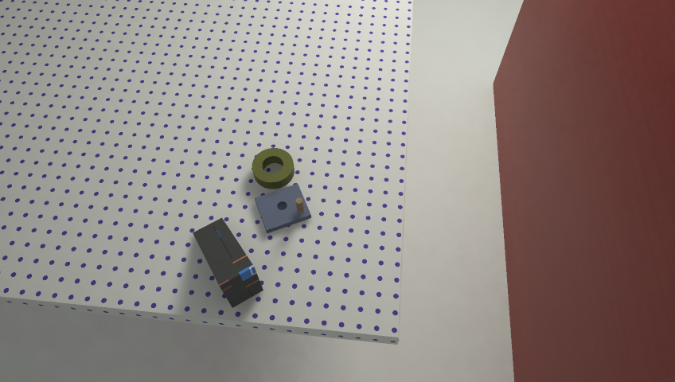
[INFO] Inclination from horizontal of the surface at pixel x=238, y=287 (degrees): 90°
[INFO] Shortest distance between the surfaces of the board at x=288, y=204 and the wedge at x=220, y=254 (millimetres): 43 millimeters
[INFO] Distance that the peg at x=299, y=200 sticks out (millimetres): 30 millimeters
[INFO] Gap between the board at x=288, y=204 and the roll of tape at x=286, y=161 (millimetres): 8 millimeters
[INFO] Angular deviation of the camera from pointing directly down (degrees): 31°
